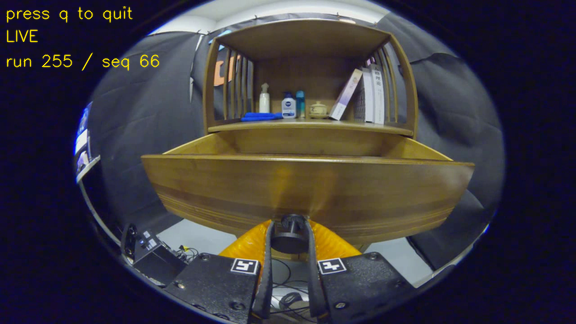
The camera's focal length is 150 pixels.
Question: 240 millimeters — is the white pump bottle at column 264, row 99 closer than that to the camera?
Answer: No

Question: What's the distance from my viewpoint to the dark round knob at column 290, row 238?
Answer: Approximately 104 millimeters

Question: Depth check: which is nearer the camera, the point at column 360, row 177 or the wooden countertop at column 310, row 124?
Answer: The point at column 360, row 177

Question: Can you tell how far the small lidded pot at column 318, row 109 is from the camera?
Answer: Approximately 517 millimeters

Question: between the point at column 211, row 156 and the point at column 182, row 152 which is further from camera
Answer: The point at column 182, row 152

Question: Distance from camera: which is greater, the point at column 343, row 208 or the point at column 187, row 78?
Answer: The point at column 187, row 78

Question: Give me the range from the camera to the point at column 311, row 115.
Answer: Approximately 543 millimeters

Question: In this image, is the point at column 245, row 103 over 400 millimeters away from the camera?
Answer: Yes

